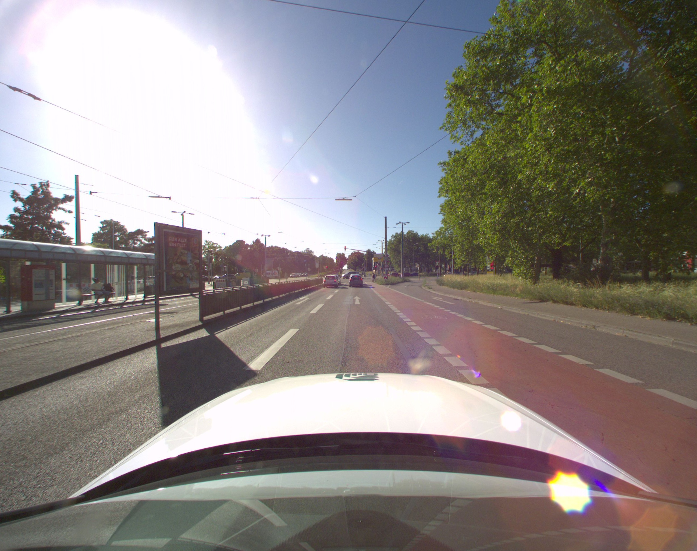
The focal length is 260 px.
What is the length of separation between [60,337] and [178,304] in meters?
8.02

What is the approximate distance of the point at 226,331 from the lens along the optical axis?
7.27m

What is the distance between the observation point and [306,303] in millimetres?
14259

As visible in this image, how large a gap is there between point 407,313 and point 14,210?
115 feet

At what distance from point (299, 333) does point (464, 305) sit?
9128 millimetres

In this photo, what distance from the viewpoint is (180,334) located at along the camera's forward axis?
6.86 m

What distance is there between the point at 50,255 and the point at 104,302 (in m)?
4.52

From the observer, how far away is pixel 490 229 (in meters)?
17.4

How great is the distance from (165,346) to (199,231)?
12.9 feet

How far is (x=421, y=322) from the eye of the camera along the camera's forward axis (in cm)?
839

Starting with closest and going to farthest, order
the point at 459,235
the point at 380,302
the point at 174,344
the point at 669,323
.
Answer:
the point at 174,344 < the point at 669,323 < the point at 380,302 < the point at 459,235

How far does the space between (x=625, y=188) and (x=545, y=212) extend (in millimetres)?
4521

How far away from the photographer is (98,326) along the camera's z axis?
8107 millimetres

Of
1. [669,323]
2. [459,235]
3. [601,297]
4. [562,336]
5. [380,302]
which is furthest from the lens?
[459,235]

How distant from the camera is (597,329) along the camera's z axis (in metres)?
7.11

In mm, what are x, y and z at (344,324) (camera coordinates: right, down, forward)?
(-284, 1583, 8209)

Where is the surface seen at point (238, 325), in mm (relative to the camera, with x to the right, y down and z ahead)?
(-3567, 1573, 8085)

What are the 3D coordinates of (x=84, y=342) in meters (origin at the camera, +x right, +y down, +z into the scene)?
(-5.93, 1.50, 5.75)

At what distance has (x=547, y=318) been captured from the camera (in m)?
8.98

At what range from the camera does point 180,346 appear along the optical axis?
19.2 ft

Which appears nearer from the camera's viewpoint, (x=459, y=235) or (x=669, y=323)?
(x=669, y=323)

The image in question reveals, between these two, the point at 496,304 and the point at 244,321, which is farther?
the point at 496,304
